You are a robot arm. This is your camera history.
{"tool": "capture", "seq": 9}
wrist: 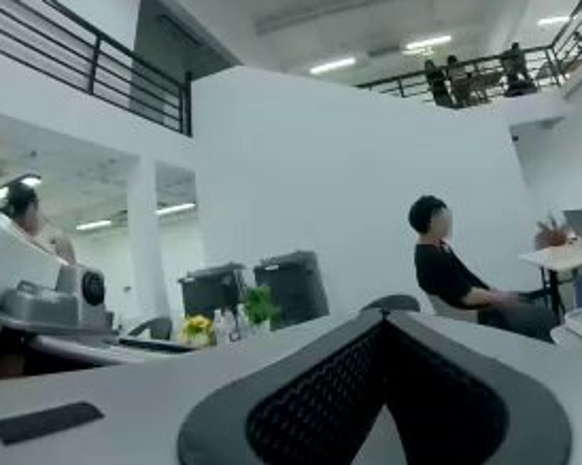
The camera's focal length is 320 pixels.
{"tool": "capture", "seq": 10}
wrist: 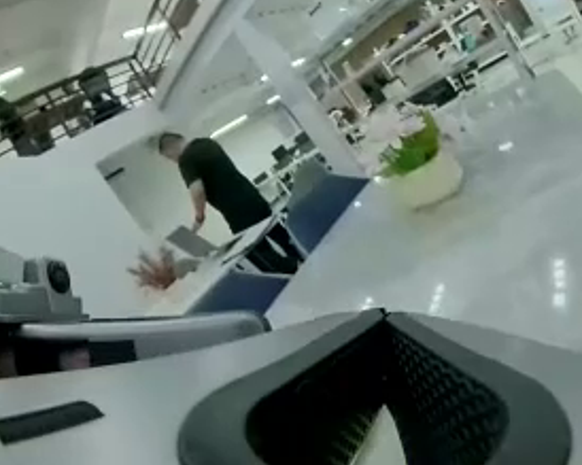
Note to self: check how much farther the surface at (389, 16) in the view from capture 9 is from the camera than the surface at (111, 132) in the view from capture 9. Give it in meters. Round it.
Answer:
The distance from the camera to the surface at (389, 16) in the view from capture 9 exceeds that to the surface at (111, 132) in the view from capture 9 by 1.8 metres.
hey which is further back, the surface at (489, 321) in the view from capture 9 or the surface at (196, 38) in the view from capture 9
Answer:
Given the surface at (489, 321) in the view from capture 9 and the surface at (196, 38) in the view from capture 9, the farther one from the lens is the surface at (196, 38) in the view from capture 9.
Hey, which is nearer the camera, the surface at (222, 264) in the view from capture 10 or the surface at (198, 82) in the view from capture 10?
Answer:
Depth-wise, of the surface at (222, 264) in the view from capture 10 and the surface at (198, 82) in the view from capture 10, the nearer is the surface at (222, 264) in the view from capture 10.
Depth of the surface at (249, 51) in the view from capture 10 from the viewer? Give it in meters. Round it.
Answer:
The distance between the lens and the surface at (249, 51) in the view from capture 10 is 3.2 metres.
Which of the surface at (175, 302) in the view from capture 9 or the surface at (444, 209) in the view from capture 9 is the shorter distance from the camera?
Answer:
The surface at (175, 302) in the view from capture 9 and the surface at (444, 209) in the view from capture 9 differ in depth, and the closer of them is the surface at (444, 209) in the view from capture 9.
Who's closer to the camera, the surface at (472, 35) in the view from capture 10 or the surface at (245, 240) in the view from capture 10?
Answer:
Of the surface at (472, 35) in the view from capture 10 and the surface at (245, 240) in the view from capture 10, the camera is closer to the surface at (245, 240) in the view from capture 10.
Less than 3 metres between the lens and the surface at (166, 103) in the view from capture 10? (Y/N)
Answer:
N
